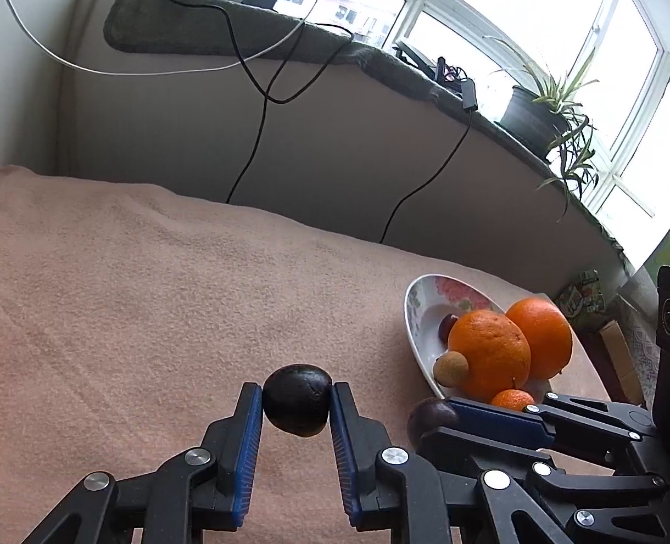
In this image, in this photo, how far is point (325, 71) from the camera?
35.6cm

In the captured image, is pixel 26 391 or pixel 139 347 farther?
pixel 139 347

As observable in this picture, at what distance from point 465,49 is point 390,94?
1043 mm

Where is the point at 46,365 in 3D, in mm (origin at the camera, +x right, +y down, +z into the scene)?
(-146, 45, 120)

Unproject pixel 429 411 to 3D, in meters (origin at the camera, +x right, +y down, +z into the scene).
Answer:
(0.039, 0.055, 0.124)

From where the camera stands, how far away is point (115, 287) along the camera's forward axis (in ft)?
0.58

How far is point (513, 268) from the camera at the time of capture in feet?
2.27

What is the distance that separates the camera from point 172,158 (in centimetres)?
37.6

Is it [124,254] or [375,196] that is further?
[375,196]

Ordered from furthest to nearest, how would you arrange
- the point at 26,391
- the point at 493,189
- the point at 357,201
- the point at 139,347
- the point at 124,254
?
the point at 493,189 > the point at 357,201 > the point at 124,254 > the point at 139,347 > the point at 26,391

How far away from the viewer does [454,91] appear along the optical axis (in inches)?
19.50

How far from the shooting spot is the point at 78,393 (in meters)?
0.12

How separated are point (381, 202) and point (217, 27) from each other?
329 millimetres

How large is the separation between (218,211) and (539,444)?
11.20 inches

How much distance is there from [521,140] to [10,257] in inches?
29.40

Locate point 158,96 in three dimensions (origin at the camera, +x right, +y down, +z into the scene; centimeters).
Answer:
(-20.0, -21.6, 32.3)

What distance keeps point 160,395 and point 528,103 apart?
72.5cm

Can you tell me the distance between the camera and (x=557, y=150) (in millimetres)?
454

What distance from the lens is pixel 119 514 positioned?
0.05 metres

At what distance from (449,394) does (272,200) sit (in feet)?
1.10

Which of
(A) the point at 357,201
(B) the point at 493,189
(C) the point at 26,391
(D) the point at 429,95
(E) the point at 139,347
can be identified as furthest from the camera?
(B) the point at 493,189

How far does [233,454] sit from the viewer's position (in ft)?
0.24

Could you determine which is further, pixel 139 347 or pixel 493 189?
pixel 493 189
